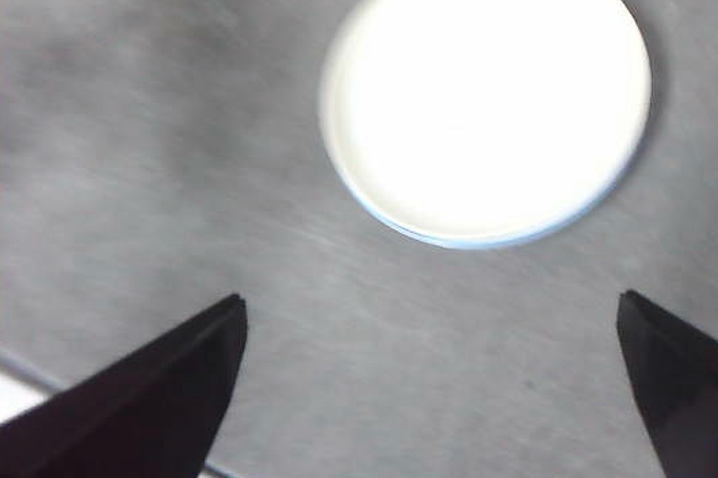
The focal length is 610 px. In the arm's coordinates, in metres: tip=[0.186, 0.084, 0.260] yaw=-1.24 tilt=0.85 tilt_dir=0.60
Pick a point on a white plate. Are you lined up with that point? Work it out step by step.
White plate: at (485, 92)
Where the gripper would land if it went straight down: (557, 404)
Error right in the image ≈ -0.031 m
Error up in the image ≈ 0.194 m
Image right, in the arm's axes = (cos(yaw), sin(yaw)) = (cos(-1.24), sin(-1.24)) = (0.325, -0.946)
Image up, in the arm's axes = (-sin(yaw), cos(yaw)) = (0.946, 0.325)
Move = error right × image right + error up × image up = -0.031 × (0.325, -0.946) + 0.194 × (0.946, 0.325) = (0.173, 0.092) m
Goal = tip + move = (0.186, 0.084) + (0.173, 0.092) = (0.359, 0.176) m
Distance to move = √(0.173² + 0.092²) = 0.196 m
Lined up (within 0.02 m)? 0.196 ≥ 0.02, so no
